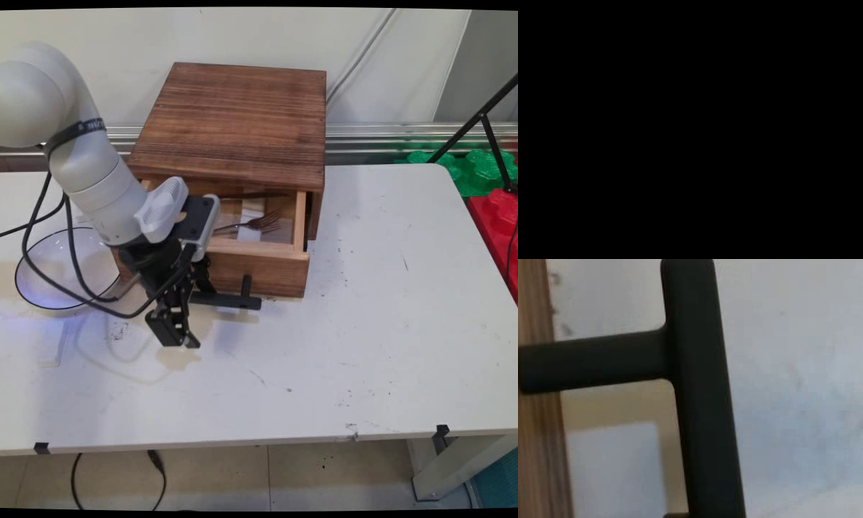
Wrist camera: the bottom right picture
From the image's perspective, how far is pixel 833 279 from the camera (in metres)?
0.26

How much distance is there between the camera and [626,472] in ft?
0.82

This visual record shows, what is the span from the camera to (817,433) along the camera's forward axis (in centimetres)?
24.8

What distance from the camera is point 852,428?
24.8 cm

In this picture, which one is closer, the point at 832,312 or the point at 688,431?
the point at 688,431

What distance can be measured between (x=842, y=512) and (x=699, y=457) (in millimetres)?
94

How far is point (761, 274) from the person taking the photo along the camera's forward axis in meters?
0.26

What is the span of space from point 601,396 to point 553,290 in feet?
0.14

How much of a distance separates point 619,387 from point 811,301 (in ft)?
0.25

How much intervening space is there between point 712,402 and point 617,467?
3.49 inches

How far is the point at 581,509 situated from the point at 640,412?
0.04 m

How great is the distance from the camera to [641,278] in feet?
0.85

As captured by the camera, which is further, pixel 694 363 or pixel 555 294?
pixel 555 294

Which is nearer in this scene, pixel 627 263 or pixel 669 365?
pixel 669 365

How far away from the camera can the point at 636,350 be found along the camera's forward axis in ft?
0.59

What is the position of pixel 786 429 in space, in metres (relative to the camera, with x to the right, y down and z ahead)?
(0.034, 0.015, 0.249)

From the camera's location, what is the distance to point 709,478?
0.559ft

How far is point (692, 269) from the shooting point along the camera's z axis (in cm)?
17.5

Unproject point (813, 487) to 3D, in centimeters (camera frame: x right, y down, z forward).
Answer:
(4.4, 3.5, 24.6)

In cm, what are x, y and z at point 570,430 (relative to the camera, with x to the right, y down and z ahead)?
(-4.3, 1.5, 25.3)
